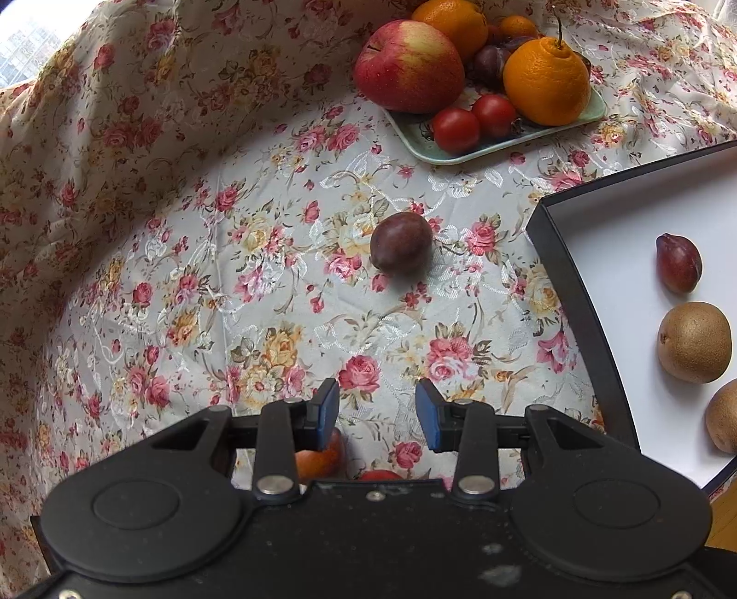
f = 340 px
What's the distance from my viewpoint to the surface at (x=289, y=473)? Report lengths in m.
That's 0.059 meters.

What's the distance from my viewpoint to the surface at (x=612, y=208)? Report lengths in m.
That's 0.190 meters.

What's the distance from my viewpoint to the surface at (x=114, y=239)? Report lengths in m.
That's 0.271 meters.

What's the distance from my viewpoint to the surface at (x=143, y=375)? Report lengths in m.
That's 0.224 meters.

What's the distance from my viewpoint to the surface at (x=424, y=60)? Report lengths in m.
That's 0.176 meters.

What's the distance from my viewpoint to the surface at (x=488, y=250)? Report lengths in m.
That's 0.202 meters.

